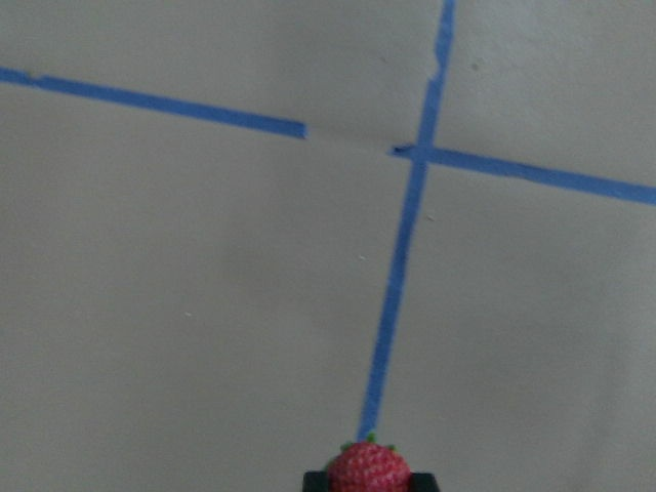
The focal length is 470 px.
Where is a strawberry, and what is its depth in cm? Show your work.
Location: (367, 466)
Edge pixels: (329, 463), (406, 463)
Size in the image = 406 − 329 = 77 px
Actual size ≈ 2.5 cm
Distance from the camera = focal length × actual size ÷ size in the image = 470 × 2.5 ÷ 77 = 15.3 cm
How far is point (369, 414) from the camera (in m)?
0.274
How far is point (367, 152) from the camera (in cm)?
28.8
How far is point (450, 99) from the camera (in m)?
0.286
